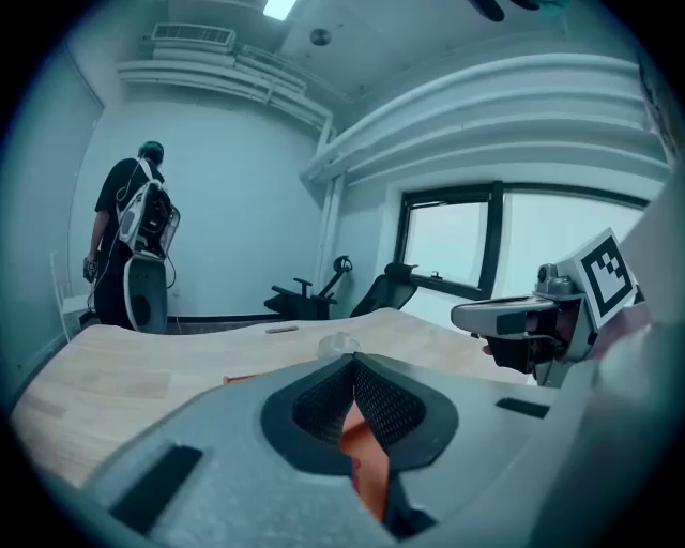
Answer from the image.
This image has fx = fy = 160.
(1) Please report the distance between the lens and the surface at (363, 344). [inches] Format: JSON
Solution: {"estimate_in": 19.8}
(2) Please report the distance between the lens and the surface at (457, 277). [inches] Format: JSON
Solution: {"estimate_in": 47.4}
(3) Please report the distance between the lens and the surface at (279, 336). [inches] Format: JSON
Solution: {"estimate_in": 18.5}
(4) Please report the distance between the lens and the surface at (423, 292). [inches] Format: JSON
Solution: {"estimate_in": 55.8}
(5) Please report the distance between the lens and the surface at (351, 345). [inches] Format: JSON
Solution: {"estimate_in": 9.1}
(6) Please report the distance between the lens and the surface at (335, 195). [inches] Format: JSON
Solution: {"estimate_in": 68.1}
